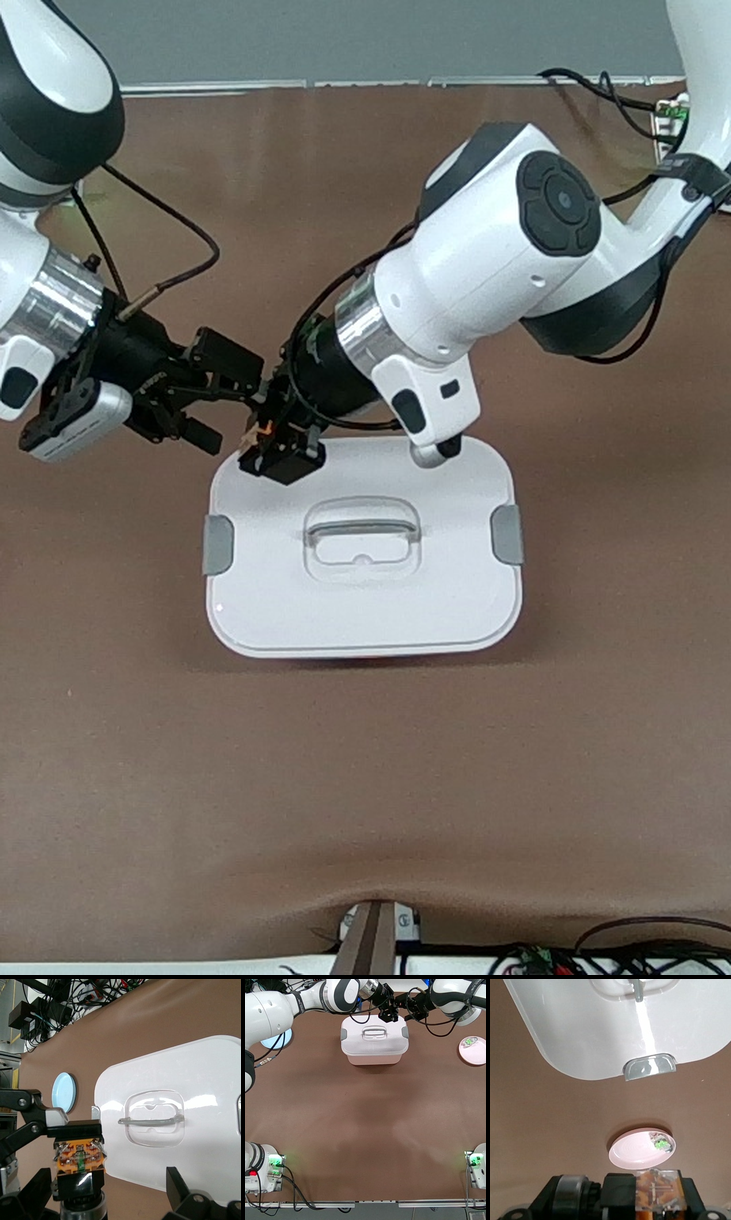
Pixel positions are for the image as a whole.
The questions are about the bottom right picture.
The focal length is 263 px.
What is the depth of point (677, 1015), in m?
0.28
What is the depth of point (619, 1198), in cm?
11.7
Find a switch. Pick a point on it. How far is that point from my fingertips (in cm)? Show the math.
Where the fingertips would meet: at (621, 1197), depth ≈ 16.4 cm
Switch: at (655, 1198), depth ≈ 11.7 cm
Forward = object depth − fingertip depth = 11.7 − 16.4 = -4.7 cm
Right of the fingertips ≈ 1.8 cm
Down from the fingertips ≈ -1.7 cm
Straight-line distance = √(forward² + right² + down²) = √((-4.7)² + 1.8² + (-1.7)²) = 5.3 cm
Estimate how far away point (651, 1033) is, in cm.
28.9
